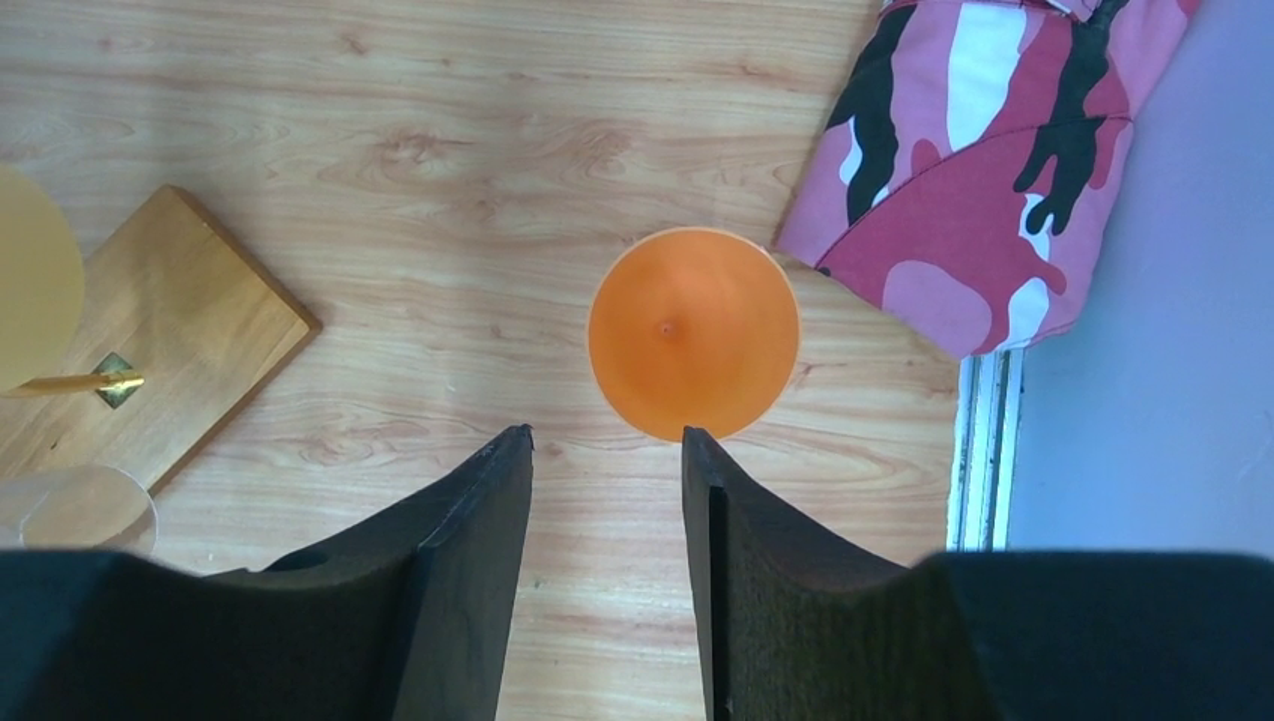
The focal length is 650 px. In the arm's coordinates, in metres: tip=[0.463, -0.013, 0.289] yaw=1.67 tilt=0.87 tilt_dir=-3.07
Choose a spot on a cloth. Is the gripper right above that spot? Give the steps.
Cloth: at (948, 214)
Spot straight below the gripper: (607, 408)
Offset right in the picture ≈ 0.188 m
Offset up in the picture ≈ 0.100 m
Picture right, in the arm's axes = (cos(yaw), sin(yaw)) = (cos(1.67), sin(1.67)) = (-0.099, 0.995)
Picture up, in the arm's axes = (-sin(yaw), cos(yaw)) = (-0.995, -0.099)
Move = offset right * picture right + offset up * picture up = 0.188 * (-0.099, 0.995) + 0.100 * (-0.995, -0.099) = (-0.118, 0.177) m
Target = tip + move = (0.463, -0.013) + (-0.118, 0.177) = (0.345, 0.164) m
Distance to move = sqrt((-0.118)^2 + 0.177^2) = 0.213 m
Lined up (within 0.02 m)? 0.213 >= 0.02, so no
